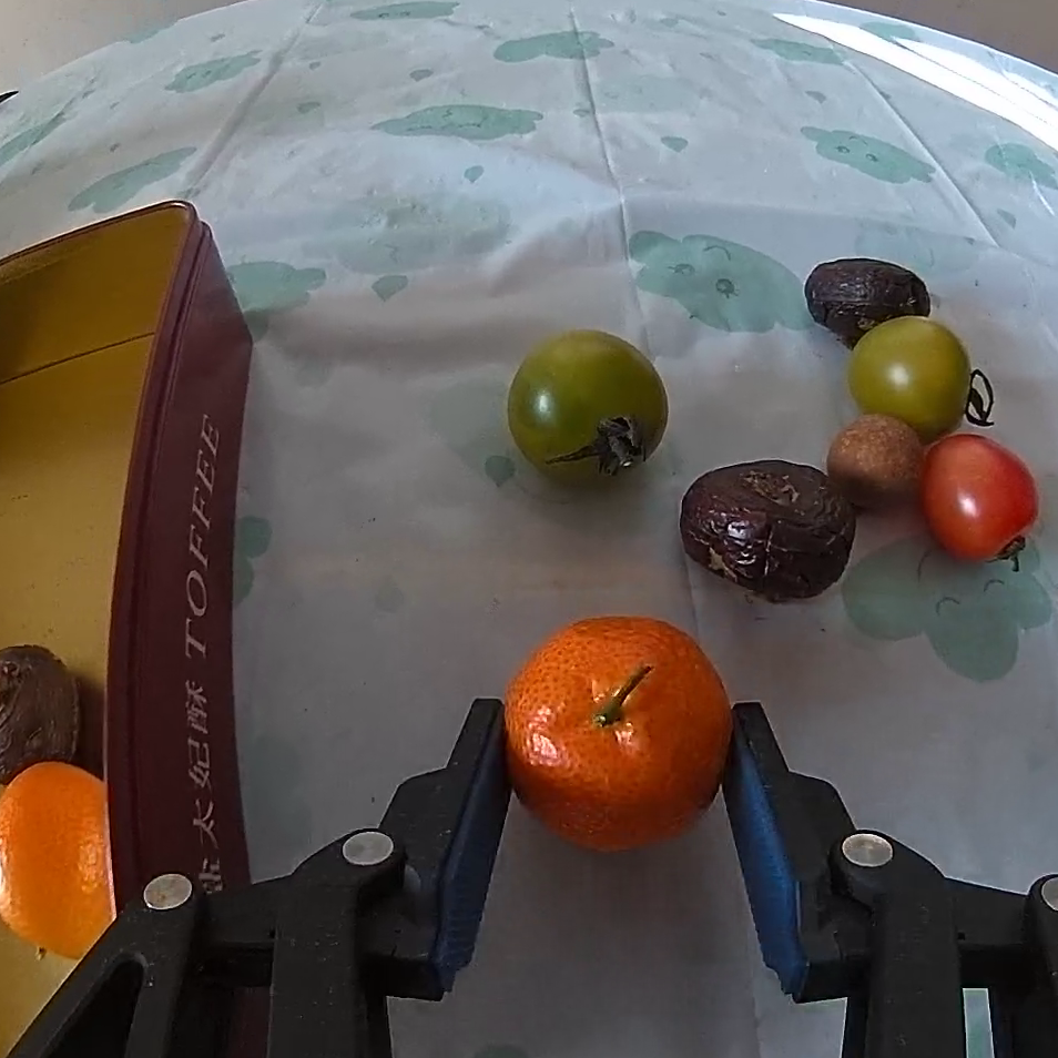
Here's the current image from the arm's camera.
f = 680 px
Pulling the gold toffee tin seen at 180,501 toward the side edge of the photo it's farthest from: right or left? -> right
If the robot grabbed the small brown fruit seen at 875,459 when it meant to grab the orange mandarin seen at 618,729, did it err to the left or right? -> right
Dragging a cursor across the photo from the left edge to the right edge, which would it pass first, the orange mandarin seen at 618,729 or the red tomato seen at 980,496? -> the orange mandarin
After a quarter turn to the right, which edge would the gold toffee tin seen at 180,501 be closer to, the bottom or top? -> top
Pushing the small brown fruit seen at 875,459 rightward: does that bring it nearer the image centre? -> no
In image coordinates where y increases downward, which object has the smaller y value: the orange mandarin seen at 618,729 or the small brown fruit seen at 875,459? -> the small brown fruit
